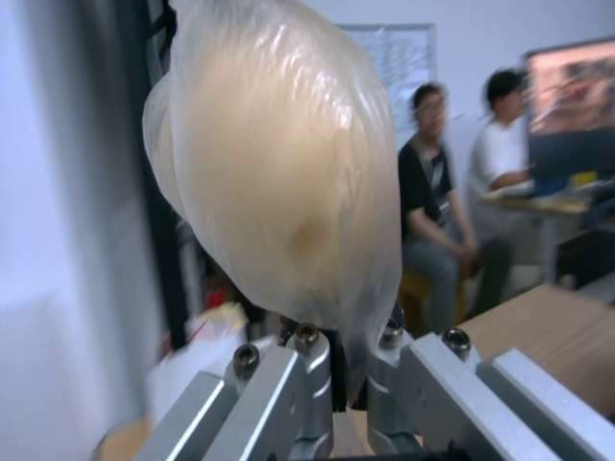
1. how far is it pixel (45,60) to pixel (445,226)
I need it in m. Just the number.
1.89
2. Camera-to-pixel (426,210) range, in m? Just the number.
1.81
3. Please tell me the depth of pixel (445,226) as seen from the camera. I need it in m. Just the number.
1.86
